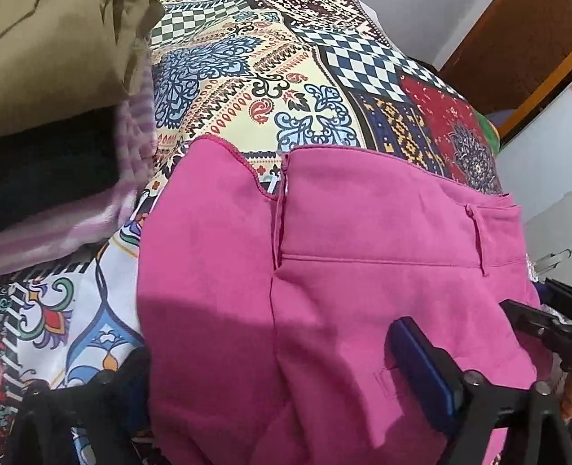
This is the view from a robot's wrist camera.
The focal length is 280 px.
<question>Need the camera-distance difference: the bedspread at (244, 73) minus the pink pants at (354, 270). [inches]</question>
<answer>1.5 inches</answer>
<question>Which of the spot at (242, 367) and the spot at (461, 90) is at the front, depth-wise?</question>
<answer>the spot at (242, 367)</answer>
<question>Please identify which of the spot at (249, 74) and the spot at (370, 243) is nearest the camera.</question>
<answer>the spot at (370, 243)</answer>
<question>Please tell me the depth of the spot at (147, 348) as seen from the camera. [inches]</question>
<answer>3.6 inches</answer>
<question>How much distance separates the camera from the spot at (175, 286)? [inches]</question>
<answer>4.0 inches</answer>
